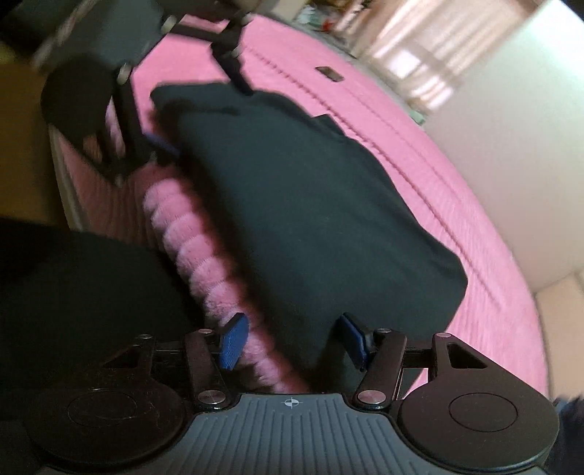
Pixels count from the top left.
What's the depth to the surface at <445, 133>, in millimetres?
1087 mm
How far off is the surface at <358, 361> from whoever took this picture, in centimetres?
9.4 cm
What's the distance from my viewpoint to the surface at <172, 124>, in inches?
7.8 in
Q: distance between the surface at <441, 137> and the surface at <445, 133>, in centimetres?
3.3 cm
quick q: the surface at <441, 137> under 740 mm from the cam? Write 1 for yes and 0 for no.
0
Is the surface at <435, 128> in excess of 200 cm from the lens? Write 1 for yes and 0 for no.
0
